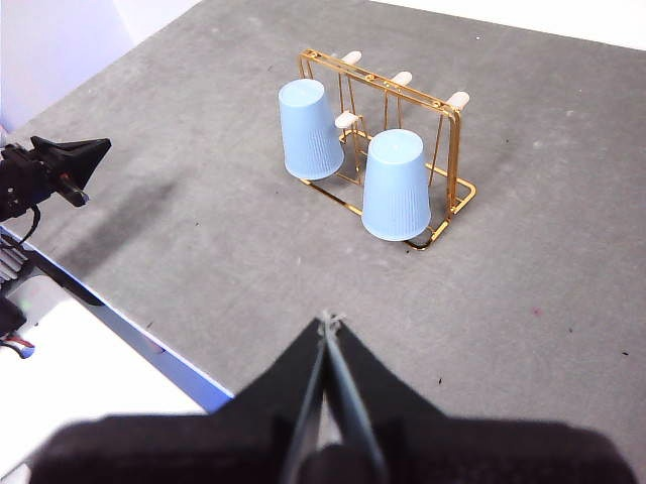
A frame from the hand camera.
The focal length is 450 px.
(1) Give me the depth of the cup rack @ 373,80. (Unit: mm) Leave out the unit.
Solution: 499
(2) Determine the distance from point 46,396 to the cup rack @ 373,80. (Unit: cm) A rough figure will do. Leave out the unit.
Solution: 51
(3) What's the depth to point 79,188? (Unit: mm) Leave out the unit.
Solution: 563
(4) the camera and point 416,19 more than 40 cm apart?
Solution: yep
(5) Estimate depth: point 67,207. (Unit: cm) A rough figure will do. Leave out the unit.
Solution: 70
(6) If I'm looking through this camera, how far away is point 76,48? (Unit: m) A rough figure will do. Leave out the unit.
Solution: 1.32
